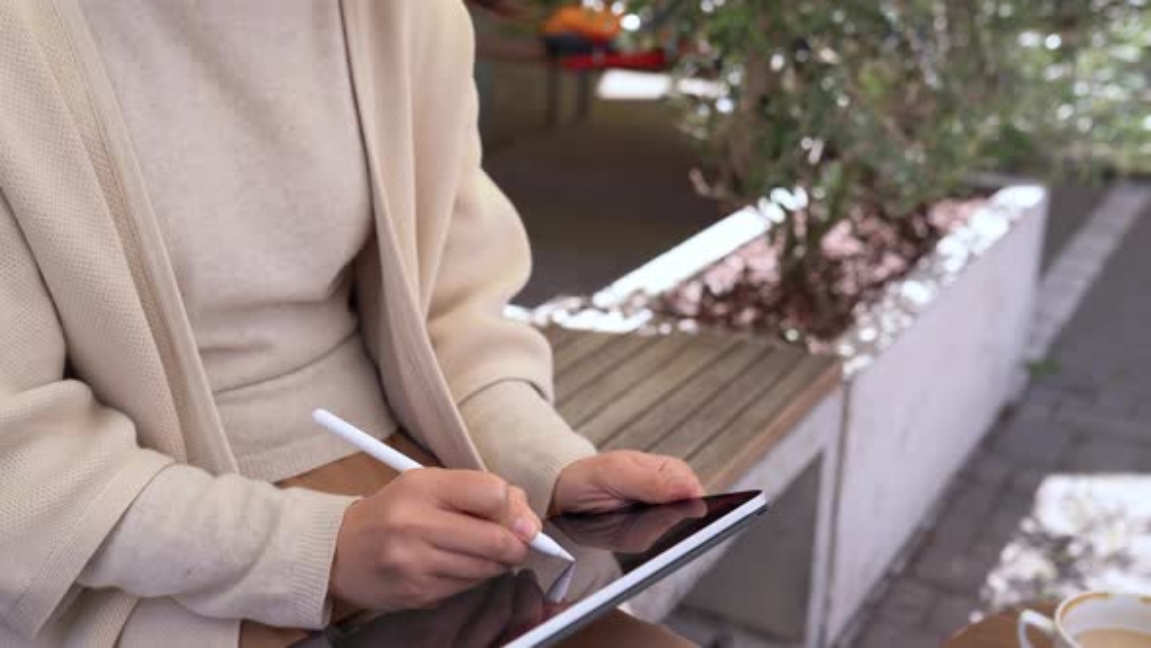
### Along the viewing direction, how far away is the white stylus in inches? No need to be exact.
44

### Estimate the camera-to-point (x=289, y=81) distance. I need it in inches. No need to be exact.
45

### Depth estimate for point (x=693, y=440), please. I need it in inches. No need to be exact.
58

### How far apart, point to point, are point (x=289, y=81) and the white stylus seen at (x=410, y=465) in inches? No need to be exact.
9

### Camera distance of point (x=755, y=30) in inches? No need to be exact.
64

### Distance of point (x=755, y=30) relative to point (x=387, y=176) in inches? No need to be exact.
21

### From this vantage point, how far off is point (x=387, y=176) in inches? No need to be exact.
46

